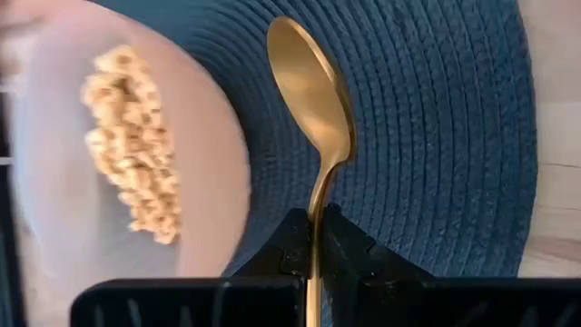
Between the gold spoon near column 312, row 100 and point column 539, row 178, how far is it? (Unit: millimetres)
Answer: approximately 86 mm
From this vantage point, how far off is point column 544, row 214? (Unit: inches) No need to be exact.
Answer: approximately 4 in
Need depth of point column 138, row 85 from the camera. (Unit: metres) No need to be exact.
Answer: approximately 0.17 m
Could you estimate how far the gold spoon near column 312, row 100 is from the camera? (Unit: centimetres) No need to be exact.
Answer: approximately 11 cm
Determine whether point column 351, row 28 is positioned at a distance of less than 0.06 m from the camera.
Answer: no
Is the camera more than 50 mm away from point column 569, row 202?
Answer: yes
